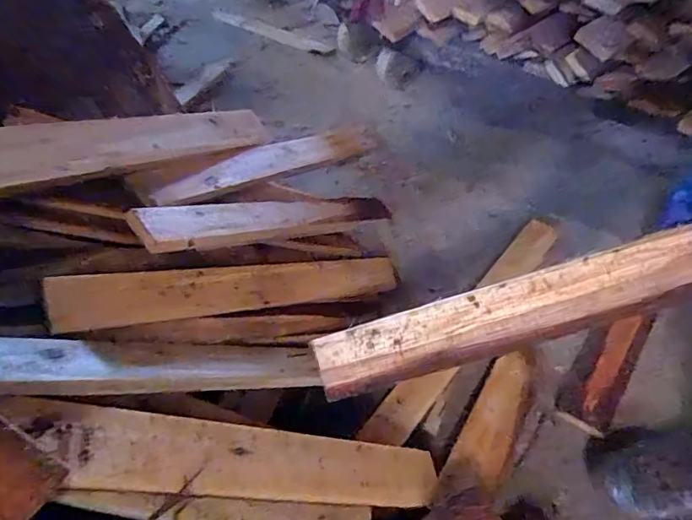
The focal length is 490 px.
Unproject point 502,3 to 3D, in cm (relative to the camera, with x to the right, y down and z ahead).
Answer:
(29.3, -47.9, 91.6)

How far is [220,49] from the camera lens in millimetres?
1360

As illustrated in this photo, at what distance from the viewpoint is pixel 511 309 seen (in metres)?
0.430

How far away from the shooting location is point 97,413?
15.06 inches

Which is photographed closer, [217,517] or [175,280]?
[217,517]

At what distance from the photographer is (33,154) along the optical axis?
453 millimetres

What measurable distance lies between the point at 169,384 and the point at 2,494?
15.3cm

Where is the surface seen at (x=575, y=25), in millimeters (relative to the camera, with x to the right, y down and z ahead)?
(401, -408, 854)

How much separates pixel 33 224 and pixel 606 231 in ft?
2.811

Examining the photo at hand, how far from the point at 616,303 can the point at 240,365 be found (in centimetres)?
36.1

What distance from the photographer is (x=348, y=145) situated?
0.910 meters

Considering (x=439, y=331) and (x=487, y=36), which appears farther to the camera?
(x=487, y=36)

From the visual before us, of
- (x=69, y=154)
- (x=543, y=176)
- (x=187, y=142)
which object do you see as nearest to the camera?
(x=69, y=154)

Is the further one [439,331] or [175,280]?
[175,280]

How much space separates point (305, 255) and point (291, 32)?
3.396 feet

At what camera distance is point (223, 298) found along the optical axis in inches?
21.48

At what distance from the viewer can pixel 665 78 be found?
0.752m

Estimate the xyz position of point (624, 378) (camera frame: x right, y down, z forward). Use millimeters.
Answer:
(353, 150, 621)

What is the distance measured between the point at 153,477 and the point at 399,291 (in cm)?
46.1

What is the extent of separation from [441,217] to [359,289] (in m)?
0.256

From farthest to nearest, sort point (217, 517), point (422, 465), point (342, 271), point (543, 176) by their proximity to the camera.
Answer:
point (543, 176), point (342, 271), point (422, 465), point (217, 517)

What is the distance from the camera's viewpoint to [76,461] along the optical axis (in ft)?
1.137

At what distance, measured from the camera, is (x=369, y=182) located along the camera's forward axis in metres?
0.935
